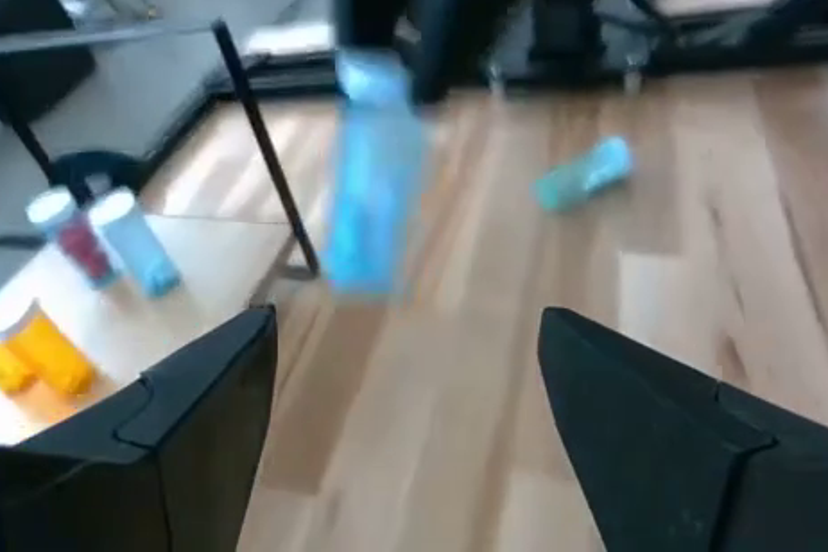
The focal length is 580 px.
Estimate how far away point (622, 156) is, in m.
0.371
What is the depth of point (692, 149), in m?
0.392
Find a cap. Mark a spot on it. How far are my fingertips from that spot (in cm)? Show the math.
Where the fingertips would meet: at (421, 335), depth ≈ 11.0 cm
Cap: at (51, 205), depth ≈ 33.9 cm
Ahead = object depth - fingertip depth = 33.9 - 11.0 = 22.9 cm
Right of the fingertips ≈ -19.6 cm
Down from the fingertips ≈ -3.6 cm
Straight-line distance = √(ahead² + right² + down²) = √(22.9² + (-19.6)² + (-3.6)²) = 30.4 cm
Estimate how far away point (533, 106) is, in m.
0.480
